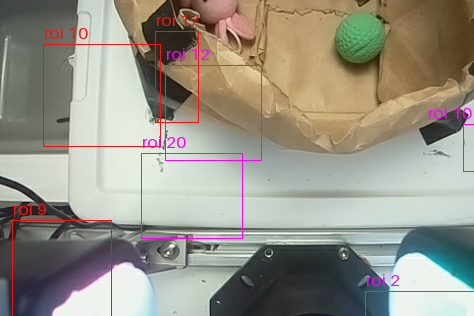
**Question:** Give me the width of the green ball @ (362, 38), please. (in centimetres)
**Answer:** That'd be about 4.1 centimetres.

